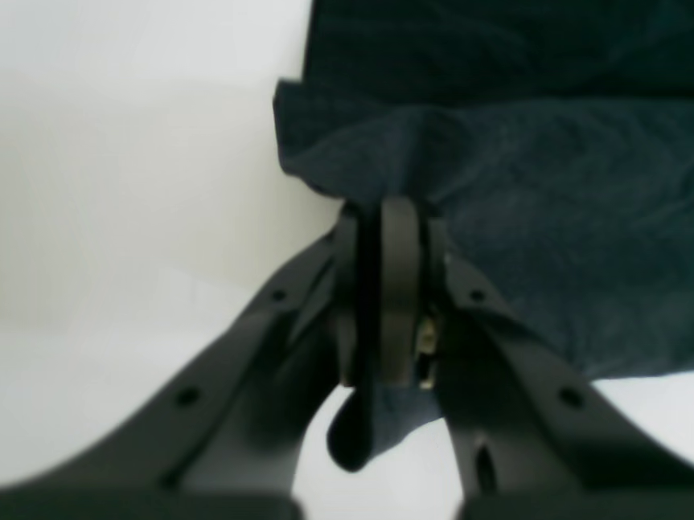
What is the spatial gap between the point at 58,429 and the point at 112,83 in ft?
0.52

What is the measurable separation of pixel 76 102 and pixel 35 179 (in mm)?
39

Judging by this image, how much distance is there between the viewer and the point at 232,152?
21.2 centimetres

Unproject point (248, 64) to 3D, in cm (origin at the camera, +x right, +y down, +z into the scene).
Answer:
(-4.6, -9.3, 21.0)

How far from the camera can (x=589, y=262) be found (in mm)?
198

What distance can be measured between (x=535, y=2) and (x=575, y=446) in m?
0.22

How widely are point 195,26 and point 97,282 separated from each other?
126 mm

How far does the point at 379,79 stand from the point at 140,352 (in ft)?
0.56

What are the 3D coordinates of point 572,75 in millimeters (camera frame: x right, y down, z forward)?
(106, -87, 194)

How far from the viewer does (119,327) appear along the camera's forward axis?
0.691 feet

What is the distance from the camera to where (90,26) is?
0.20m

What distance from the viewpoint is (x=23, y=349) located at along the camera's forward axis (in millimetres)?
208

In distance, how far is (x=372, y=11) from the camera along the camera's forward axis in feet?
0.68

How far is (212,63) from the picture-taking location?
20.9 cm

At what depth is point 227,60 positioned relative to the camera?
0.21 meters

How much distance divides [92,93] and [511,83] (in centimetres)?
19.0

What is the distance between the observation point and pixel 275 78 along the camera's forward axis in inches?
8.32

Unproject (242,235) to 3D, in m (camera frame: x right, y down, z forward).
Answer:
(-0.049, -0.012, 0.213)
